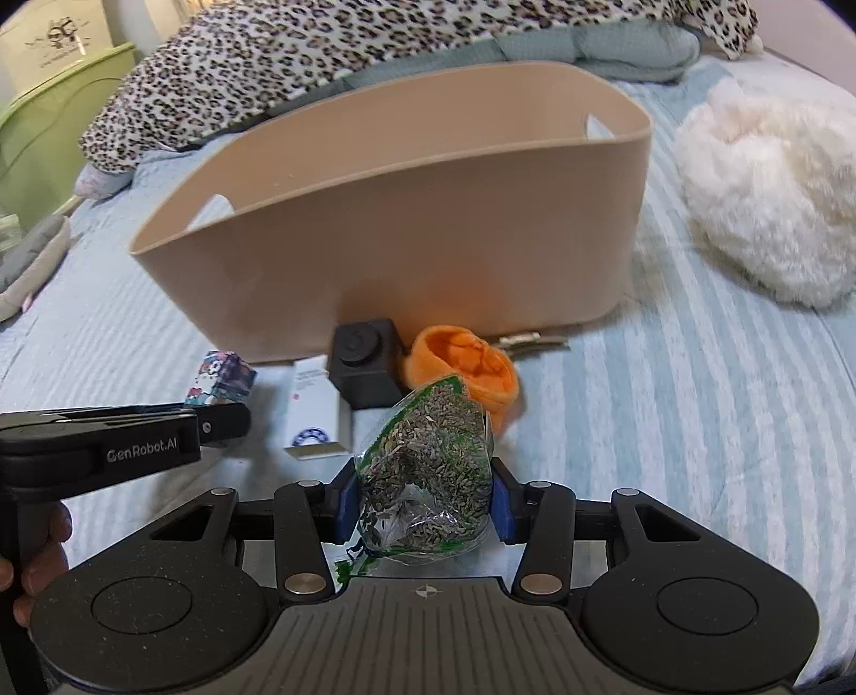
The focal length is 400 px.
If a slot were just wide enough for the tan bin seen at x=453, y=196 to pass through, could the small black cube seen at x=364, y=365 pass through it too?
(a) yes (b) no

a

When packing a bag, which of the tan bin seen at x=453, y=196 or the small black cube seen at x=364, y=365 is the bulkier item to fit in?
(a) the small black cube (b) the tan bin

b

